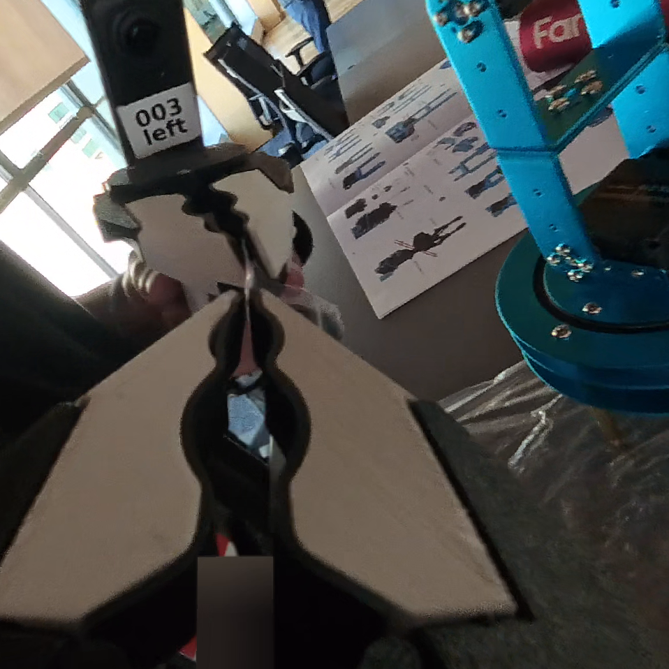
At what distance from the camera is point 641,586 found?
23.0 centimetres

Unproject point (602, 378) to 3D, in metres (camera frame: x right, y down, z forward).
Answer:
(0.096, 0.017, 0.225)

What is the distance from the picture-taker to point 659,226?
212 millimetres

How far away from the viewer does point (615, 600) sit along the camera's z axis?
70 mm

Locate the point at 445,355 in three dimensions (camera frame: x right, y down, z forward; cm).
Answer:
(6.7, 1.5, 37.3)

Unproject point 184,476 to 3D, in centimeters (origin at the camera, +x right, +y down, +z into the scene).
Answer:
(-2.2, 2.1, 7.8)

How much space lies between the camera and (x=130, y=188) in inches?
9.80

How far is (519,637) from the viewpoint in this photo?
0.210 feet

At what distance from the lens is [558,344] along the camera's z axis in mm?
233

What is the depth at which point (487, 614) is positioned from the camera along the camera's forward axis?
66 millimetres

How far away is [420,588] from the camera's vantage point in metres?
0.07

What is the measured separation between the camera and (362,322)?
17.62 inches
